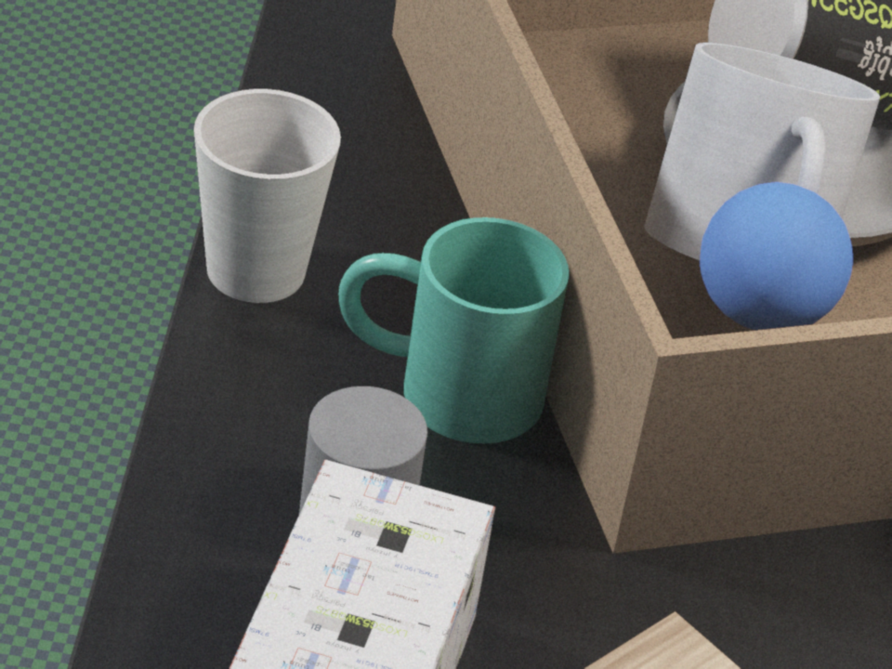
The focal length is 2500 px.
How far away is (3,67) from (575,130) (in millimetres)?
1493

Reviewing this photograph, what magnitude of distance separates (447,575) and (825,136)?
299 millimetres

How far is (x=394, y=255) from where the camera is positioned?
1145 mm

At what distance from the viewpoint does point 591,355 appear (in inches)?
44.21

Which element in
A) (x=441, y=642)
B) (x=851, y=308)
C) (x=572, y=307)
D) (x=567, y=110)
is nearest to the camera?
(x=441, y=642)

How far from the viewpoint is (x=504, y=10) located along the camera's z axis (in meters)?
1.217

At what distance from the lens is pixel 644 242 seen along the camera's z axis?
1.283 m

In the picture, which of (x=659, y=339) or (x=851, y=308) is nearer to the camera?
(x=659, y=339)

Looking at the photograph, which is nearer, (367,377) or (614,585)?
(614,585)

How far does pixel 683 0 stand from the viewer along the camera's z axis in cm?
142.7

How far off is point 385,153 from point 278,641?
41.3 centimetres

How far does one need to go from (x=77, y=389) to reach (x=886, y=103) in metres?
1.225

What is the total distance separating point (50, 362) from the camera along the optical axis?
2.384 m

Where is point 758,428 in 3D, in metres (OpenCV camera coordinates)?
(0.136, 0.041, 1.089)

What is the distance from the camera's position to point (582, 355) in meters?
1.136

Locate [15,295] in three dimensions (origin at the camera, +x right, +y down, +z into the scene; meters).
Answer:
(-0.422, -0.038, 2.449)

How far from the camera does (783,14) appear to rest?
125.0cm
